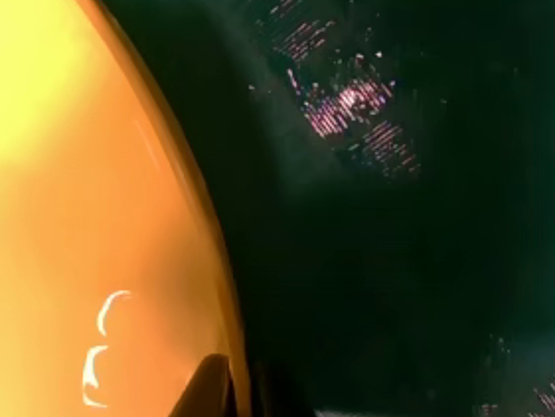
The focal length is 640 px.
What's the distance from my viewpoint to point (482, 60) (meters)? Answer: 0.079 m
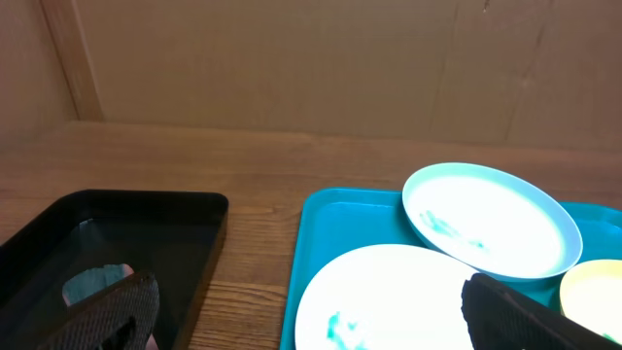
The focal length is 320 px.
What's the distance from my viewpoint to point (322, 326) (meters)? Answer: 0.260 m
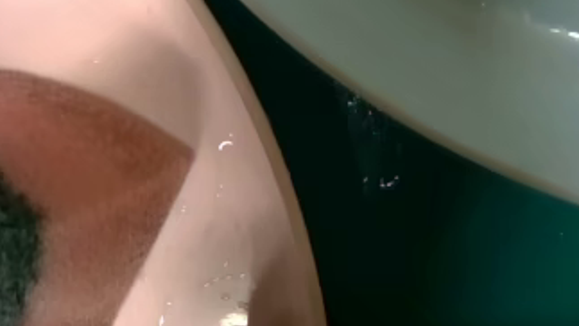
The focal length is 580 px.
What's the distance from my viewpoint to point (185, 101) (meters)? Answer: 0.091 m
